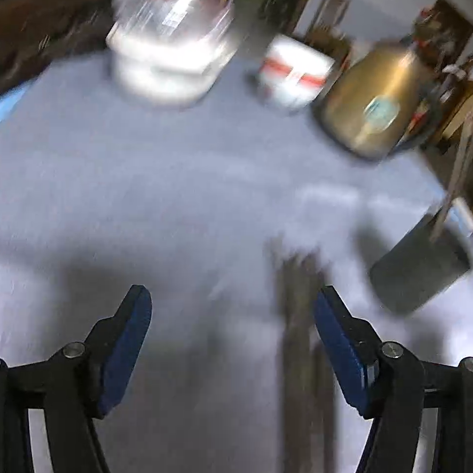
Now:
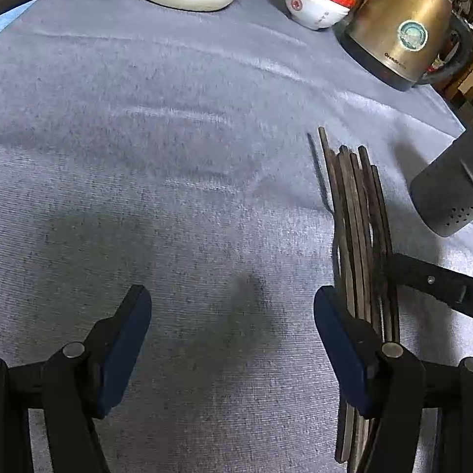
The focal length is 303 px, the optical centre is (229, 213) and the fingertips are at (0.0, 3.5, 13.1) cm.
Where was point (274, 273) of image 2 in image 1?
[226, 374]
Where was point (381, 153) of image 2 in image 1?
[341, 246]
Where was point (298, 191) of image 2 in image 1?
[250, 299]
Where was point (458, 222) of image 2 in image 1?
[417, 301]
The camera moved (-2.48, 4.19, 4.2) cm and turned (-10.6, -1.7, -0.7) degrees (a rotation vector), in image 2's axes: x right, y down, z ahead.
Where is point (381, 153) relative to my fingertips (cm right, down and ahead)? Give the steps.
Match in image 1: (341, 246)
Lens distortion: too large to triangulate
Estimated depth ≈ 28.3 cm
Right of the camera ≈ 16.0 cm
Down from the camera ≈ -6.2 cm
From the fingertips = (right, down, depth) − fingertips = (16.0, -6.2, 28.3) − (0.0, 3.5, 13.1) = (16.0, -9.7, 15.2) cm
Would closing now pinch that exact spot? no
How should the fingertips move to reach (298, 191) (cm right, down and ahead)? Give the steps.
Match in image 1: (250, 299)
Lens distortion: too large to triangulate
Estimated depth ≈ 21.2 cm
Right of the camera = (x − centre x) × depth / focal length = (298 − 229) × 21.2 / 303 = 4.8 cm
Down from the camera = (y − centre y) × depth / focal length = (191 − 213) × 21.2 / 303 = -1.5 cm
From the fingertips = (right, down, depth) − fingertips = (4.8, -1.5, 21.2) − (0.0, 3.5, 13.1) = (4.8, -5.0, 8.1) cm
Would closing now pinch that exact spot? no
